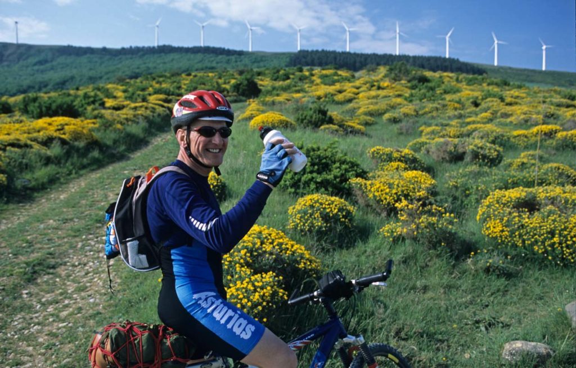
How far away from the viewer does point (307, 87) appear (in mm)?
34375

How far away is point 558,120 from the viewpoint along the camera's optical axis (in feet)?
57.6

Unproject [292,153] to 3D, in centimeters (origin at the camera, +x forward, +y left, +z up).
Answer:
(227, -3, 16)

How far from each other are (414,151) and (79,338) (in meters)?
10.1

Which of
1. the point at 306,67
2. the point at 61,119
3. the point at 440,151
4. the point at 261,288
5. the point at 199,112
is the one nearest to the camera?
the point at 199,112

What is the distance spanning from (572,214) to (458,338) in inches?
127

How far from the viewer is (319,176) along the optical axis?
27.5 feet

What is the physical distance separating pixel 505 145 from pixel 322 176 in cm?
819

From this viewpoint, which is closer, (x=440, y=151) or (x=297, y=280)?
(x=297, y=280)

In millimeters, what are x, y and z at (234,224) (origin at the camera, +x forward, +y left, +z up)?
(2041, 260, -193)

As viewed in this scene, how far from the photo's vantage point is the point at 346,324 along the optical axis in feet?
11.0

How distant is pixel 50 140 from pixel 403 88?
1031 inches

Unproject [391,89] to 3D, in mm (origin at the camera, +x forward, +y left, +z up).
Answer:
(32562, -8007, 7291)

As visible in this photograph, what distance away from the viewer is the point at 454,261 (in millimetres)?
6082

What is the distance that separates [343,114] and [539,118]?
28.0ft

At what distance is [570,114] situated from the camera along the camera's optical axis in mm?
18344

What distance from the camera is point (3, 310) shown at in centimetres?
525

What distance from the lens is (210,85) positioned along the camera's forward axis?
38.1 metres

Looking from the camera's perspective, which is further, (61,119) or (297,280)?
(61,119)

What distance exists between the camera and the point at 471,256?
20.6 feet

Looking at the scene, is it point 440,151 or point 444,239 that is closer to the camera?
point 444,239

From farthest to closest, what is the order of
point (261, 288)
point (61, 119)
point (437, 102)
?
1. point (437, 102)
2. point (61, 119)
3. point (261, 288)

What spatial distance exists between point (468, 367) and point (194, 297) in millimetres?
3220
